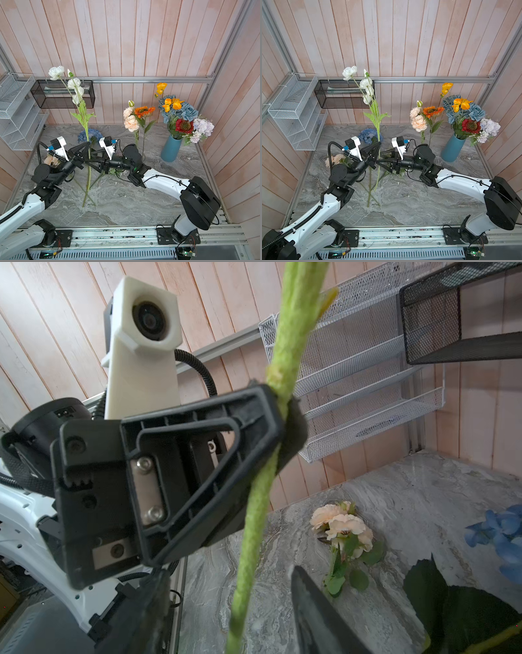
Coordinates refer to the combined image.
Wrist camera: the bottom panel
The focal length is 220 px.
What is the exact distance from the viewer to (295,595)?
93 millimetres

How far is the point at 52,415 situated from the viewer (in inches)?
5.63

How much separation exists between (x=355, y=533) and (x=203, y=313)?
549 mm

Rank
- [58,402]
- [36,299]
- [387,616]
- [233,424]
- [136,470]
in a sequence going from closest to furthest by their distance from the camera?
[233,424], [136,470], [58,402], [387,616], [36,299]

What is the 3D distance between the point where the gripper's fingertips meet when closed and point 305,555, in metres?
0.424

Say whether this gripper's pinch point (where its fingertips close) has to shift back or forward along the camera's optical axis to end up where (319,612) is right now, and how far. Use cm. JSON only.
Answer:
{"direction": "back", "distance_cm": 2.2}

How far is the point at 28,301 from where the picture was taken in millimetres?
400

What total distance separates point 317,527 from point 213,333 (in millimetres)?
482

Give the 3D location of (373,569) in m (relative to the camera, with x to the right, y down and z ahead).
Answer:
(0.191, 0.181, 0.417)

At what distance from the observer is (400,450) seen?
735 millimetres

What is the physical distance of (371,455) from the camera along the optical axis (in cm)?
72.1

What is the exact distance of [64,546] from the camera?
8.0 cm

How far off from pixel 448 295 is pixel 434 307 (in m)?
0.028

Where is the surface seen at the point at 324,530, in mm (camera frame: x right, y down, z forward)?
(136, 152, 518)

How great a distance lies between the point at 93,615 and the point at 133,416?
0.351 metres

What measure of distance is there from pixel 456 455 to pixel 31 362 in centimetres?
106.2

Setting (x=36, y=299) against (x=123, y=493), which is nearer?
(x=123, y=493)

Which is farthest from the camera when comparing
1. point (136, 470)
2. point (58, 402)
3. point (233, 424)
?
point (58, 402)

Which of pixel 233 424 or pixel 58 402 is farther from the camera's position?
pixel 58 402

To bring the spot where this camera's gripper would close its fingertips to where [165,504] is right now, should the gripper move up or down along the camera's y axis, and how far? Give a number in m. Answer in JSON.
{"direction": "up", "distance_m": 0.030}

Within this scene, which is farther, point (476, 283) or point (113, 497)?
point (476, 283)

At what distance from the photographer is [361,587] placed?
39.4 cm

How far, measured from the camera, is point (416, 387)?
638mm

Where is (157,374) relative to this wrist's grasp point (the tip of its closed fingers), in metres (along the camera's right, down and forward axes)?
(-0.048, -0.097, 0.031)

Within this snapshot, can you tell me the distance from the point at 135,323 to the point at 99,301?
0.510 meters

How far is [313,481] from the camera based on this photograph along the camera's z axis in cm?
70.8

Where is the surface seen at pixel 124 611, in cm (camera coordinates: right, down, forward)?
(-20.3, 21.4, 30.1)
